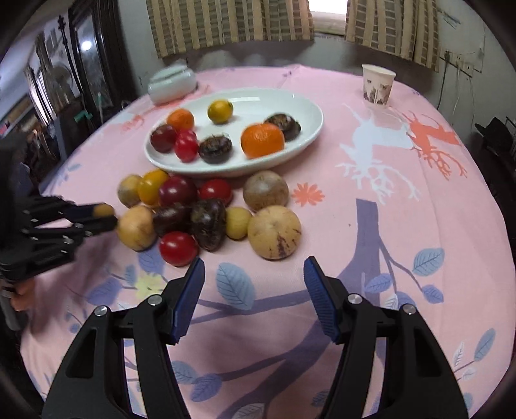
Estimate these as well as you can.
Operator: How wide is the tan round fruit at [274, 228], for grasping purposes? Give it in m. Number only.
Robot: 0.040
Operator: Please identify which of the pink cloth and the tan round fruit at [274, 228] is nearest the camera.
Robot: tan round fruit
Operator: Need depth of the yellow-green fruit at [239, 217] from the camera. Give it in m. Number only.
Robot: 0.162
